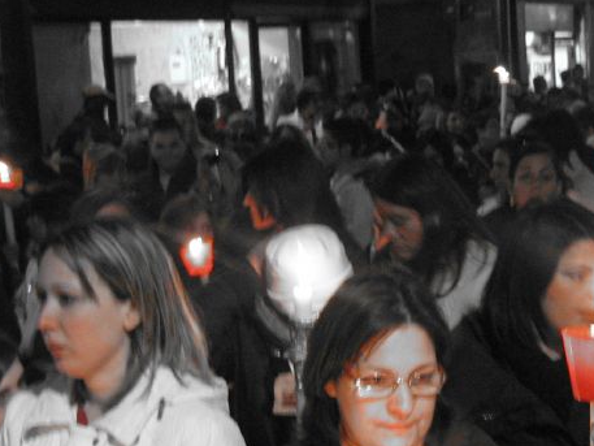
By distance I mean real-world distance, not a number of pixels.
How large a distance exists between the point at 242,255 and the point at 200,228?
25 cm

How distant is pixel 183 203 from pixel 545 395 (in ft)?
7.89

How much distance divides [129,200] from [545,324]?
2.80 m

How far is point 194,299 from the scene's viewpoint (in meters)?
4.16

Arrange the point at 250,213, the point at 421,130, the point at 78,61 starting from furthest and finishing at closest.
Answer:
the point at 78,61 > the point at 421,130 > the point at 250,213

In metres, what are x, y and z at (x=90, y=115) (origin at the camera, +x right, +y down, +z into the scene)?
(-2.04, -1.07, 11.31)

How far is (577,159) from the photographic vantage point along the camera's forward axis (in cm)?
673

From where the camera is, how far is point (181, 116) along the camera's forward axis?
10993mm

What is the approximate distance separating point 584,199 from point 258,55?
41.4 feet

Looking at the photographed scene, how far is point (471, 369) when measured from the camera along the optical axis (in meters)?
2.95

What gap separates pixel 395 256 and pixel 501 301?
995 millimetres

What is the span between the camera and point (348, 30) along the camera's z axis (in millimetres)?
20376

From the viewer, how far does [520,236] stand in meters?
3.15

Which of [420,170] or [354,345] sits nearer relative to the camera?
[354,345]

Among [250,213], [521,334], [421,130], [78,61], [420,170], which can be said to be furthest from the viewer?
[78,61]

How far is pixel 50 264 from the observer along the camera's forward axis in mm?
2703

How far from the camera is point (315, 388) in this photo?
7.84ft

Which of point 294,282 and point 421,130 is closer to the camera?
point 294,282

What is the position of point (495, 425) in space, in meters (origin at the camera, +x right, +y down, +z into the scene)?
(0.50, 0.51, 2.80)

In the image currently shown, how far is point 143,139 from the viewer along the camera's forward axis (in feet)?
32.1

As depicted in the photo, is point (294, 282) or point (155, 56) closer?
point (294, 282)

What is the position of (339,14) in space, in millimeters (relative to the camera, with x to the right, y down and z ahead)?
(760, -3679, 19858)

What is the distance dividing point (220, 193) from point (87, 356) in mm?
4678
